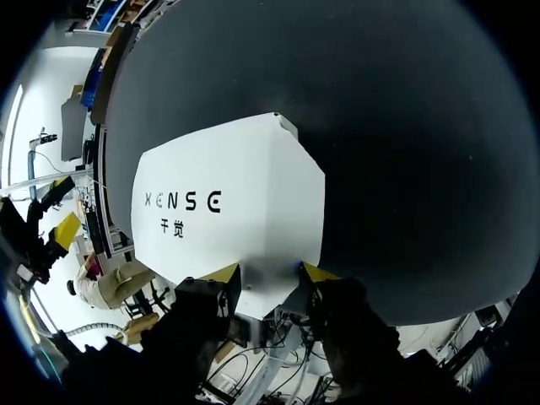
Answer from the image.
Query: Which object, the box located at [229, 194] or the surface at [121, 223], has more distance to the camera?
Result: The surface at [121, 223].
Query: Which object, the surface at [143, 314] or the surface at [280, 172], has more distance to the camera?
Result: The surface at [143, 314].
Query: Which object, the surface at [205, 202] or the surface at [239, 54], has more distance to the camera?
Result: The surface at [239, 54].
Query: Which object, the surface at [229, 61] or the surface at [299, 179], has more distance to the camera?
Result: The surface at [229, 61].
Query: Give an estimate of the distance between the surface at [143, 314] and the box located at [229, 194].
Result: ~97.6 in.
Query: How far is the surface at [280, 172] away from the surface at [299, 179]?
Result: ~0.5 in.
